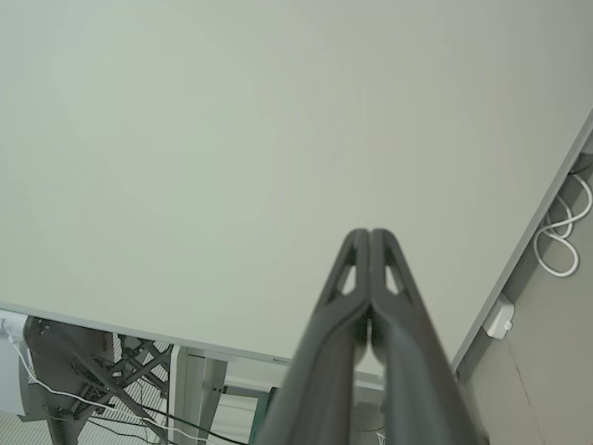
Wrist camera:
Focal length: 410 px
Between the spot at pixel (476, 394) and the spot at pixel (554, 101), the lens is nearest to the spot at pixel (554, 101).
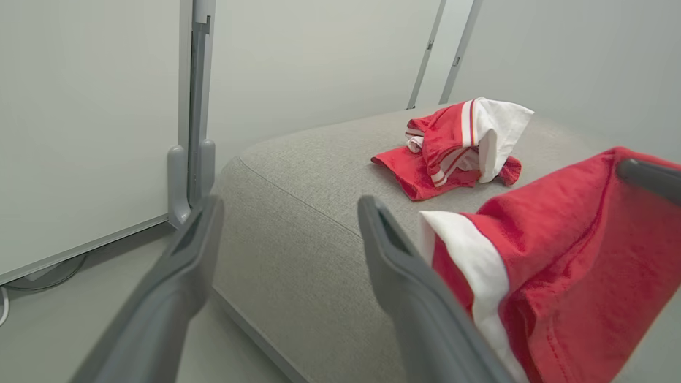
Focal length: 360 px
Between the seat at (303, 220) and the garment at (573, 257), the lens is nearest to the garment.
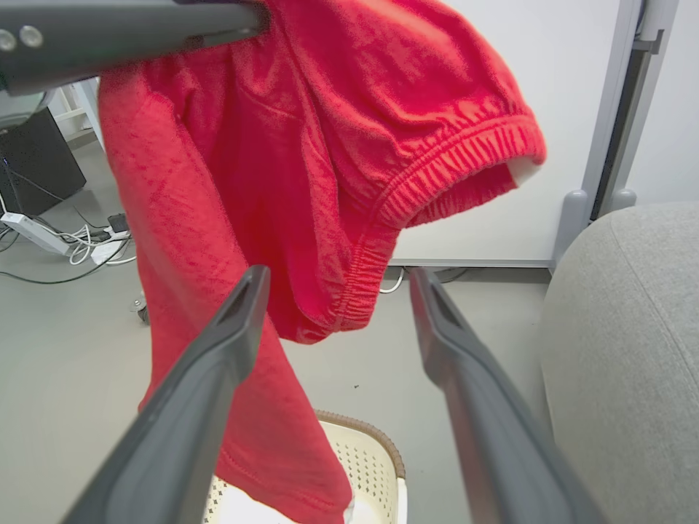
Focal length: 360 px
Between the spot at pixel (89, 267) and the elastic waistband at (453, 170), the lens is nearest to the elastic waistband at (453, 170).
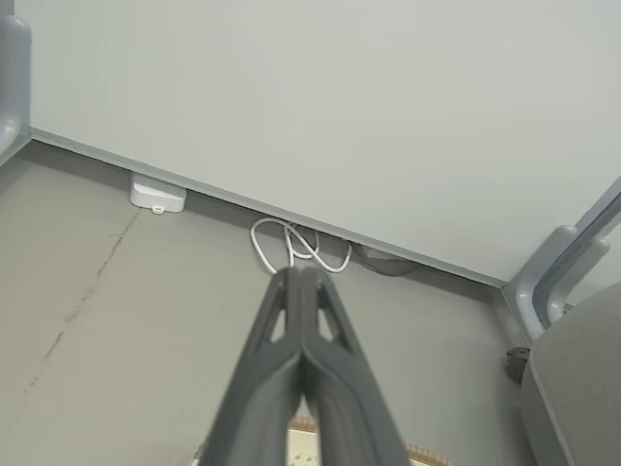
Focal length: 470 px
Between the spot at pixel (521, 189) and the wheeled partition panel at (372, 63), the lens is nearest to the wheeled partition panel at (372, 63).
